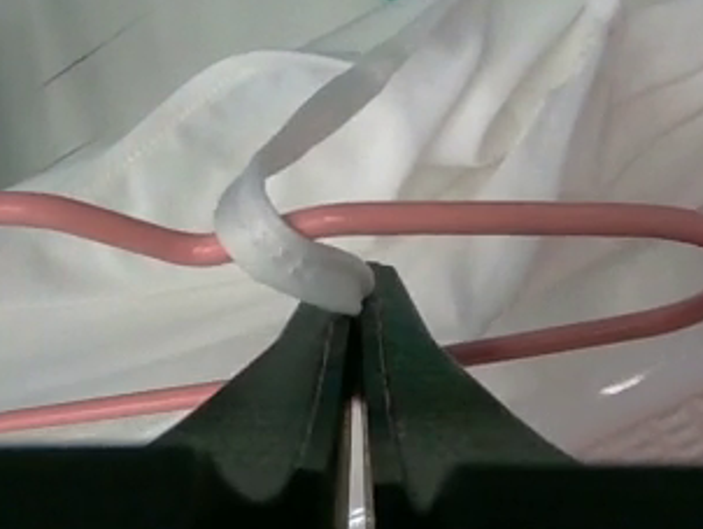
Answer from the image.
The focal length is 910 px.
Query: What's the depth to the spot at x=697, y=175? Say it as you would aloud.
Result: Two hundred sixty-two millimetres
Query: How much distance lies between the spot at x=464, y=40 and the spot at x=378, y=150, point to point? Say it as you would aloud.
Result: Thirty-five millimetres
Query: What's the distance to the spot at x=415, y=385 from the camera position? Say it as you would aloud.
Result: Ninety-six millimetres
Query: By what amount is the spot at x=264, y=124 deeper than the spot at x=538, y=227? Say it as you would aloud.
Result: One hundred three millimetres
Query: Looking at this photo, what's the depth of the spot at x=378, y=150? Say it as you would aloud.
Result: Two hundred twenty-six millimetres
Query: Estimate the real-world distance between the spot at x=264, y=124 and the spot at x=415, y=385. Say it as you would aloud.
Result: One hundred forty-seven millimetres
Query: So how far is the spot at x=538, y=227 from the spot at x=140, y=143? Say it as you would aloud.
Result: One hundred thirty-nine millimetres
